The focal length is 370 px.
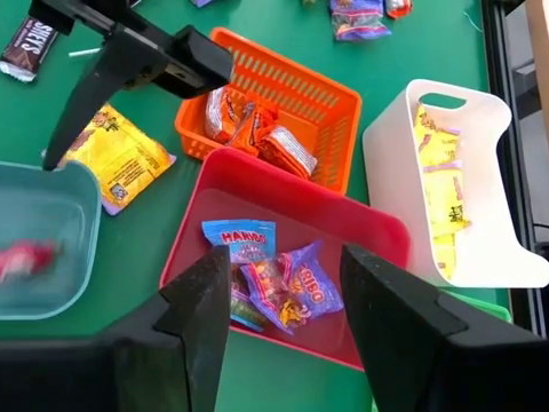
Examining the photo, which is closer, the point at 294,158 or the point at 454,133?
the point at 294,158

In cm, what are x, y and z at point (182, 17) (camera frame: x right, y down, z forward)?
(-9.6, -19.5, 37.7)

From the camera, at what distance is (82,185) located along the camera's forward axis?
255mm

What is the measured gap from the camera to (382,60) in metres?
0.472

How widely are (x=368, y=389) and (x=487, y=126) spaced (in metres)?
0.296

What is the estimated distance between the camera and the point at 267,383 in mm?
304

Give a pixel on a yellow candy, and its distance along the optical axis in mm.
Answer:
(117, 147), 299 mm

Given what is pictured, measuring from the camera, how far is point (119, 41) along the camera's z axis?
0.559 ft

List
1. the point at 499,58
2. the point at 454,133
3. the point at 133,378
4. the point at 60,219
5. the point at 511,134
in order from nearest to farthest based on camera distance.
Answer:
the point at 133,378
the point at 60,219
the point at 454,133
the point at 511,134
the point at 499,58

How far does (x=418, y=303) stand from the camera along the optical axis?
7.1 cm

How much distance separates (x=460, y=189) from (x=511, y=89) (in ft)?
0.755

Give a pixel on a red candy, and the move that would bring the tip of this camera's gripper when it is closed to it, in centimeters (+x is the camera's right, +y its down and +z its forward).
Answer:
(1,263), offset (-19.9, 2.3, 14.2)

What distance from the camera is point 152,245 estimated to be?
301mm

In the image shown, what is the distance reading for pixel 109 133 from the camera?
11.79 inches

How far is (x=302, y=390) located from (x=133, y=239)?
0.189 metres

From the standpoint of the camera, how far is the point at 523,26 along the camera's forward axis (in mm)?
623

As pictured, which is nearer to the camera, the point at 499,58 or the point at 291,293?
the point at 291,293

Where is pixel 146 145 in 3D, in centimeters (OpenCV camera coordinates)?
(-10.9, -5.1, 31.0)

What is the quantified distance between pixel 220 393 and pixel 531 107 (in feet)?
2.014
